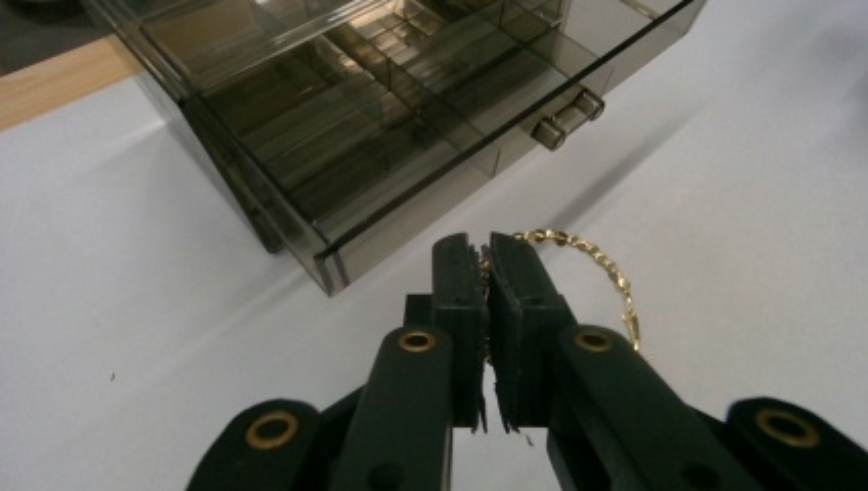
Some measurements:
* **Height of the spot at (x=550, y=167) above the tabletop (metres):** 0.000
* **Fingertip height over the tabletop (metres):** 0.107
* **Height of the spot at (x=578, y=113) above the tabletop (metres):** 0.081
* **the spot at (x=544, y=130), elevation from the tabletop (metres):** 0.083
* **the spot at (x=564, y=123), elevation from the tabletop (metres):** 0.082
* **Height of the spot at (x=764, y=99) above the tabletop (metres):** 0.000
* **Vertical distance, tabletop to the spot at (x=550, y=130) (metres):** 0.083
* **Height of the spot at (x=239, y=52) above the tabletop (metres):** 0.103
